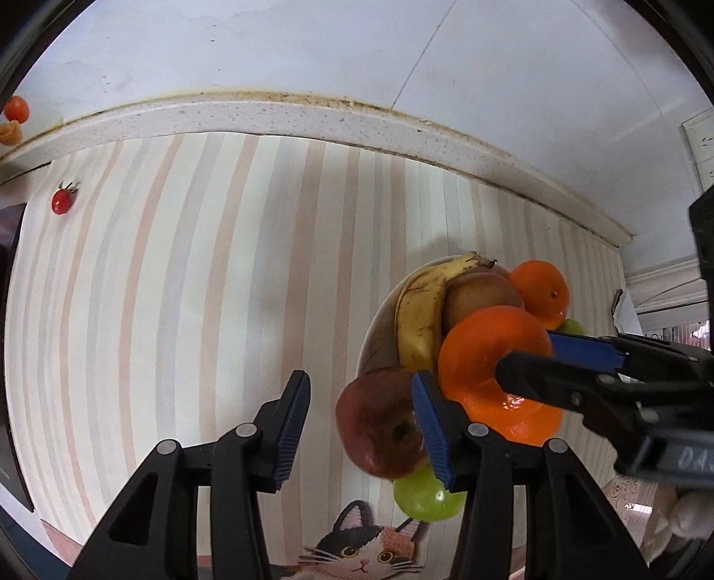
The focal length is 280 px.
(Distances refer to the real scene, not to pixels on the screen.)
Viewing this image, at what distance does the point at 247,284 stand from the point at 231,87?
17.8 centimetres

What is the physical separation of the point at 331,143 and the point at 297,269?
0.431ft

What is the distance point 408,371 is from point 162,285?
193 mm

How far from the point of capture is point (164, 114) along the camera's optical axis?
176 millimetres

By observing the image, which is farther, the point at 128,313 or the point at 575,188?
the point at 575,188

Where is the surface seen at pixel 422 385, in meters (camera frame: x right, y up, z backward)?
(0.026, -0.038, -0.103)

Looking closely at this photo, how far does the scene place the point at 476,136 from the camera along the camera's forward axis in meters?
0.24

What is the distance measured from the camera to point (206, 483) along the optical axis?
60mm

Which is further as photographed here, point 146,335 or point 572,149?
point 572,149

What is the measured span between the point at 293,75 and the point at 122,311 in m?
0.24

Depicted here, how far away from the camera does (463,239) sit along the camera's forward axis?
262 mm

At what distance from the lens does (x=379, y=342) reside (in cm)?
18.4

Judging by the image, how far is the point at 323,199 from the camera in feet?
0.76

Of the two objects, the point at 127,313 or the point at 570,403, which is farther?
the point at 127,313

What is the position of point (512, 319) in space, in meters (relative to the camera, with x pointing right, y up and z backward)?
(0.074, -0.013, -0.117)

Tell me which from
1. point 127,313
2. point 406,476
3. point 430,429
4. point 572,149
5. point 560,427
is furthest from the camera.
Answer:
point 560,427

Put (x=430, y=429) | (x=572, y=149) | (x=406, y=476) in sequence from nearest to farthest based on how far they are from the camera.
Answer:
(x=430, y=429)
(x=406, y=476)
(x=572, y=149)

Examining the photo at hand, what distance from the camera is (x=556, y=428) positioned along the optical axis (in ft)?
0.47

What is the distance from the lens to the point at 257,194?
21.7 cm

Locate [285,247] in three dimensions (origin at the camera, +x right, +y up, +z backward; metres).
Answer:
(-0.057, 0.034, -0.214)

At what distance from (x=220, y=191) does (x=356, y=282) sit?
0.465 ft

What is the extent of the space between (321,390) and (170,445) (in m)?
0.14

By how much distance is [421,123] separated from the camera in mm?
226
